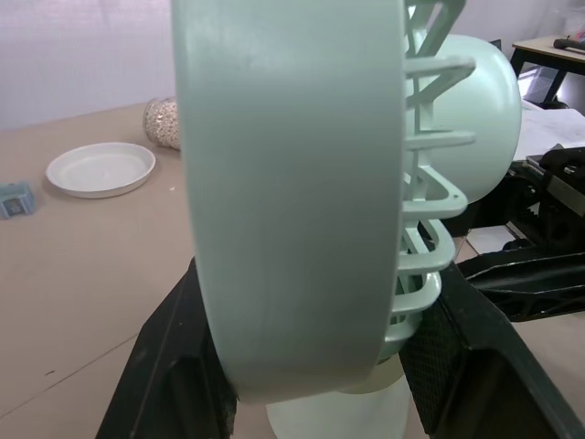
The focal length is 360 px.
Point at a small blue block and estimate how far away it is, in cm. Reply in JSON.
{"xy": [16, 200], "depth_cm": 32.8}
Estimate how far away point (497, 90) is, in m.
0.101
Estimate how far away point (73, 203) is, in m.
0.350
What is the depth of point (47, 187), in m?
0.369
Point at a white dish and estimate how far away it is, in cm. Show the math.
Pixel: (101, 169)
Edges: (47, 170), (151, 170)
Span in the image = 151 - 47 = 104 px
Real span ~ 10.6 cm
Depth = focal length * real span / span in the image = 360 * 10.6 / 104 = 36.7 cm
